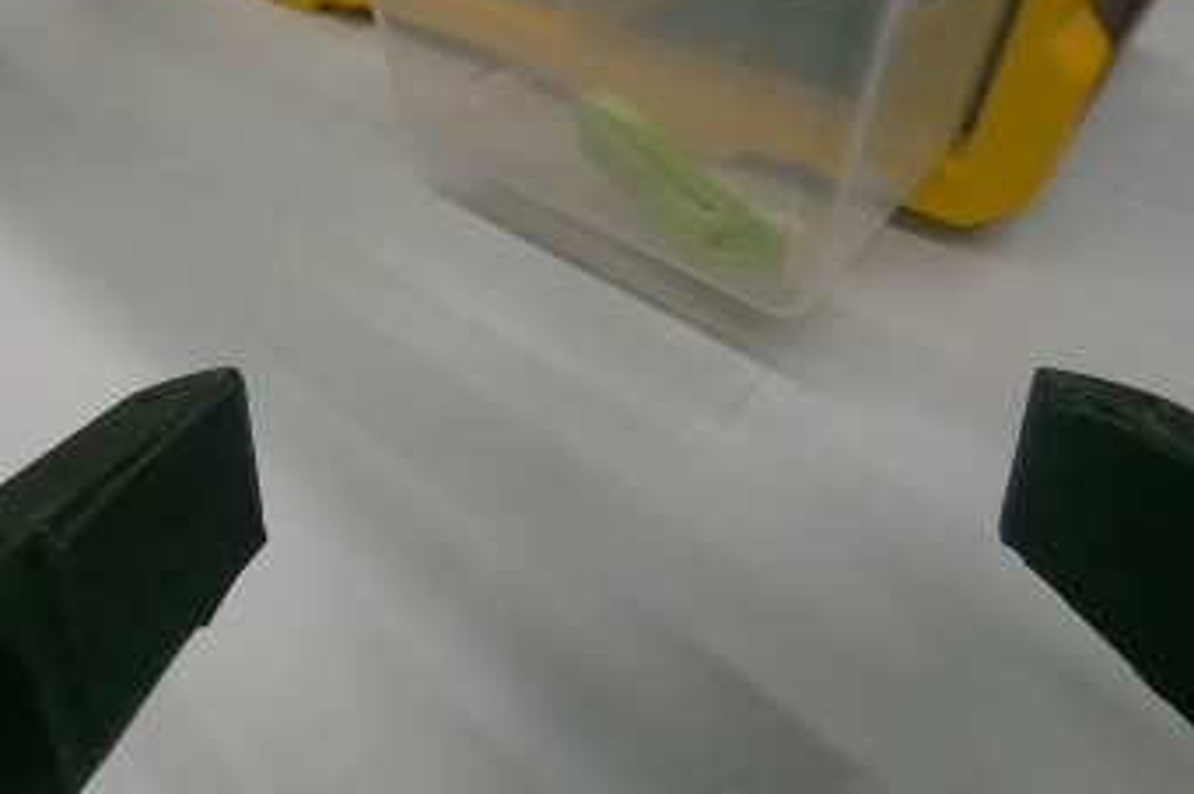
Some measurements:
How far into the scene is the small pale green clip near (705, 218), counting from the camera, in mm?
approximately 142 millimetres

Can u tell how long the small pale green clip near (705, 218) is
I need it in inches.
approximately 1.8 inches

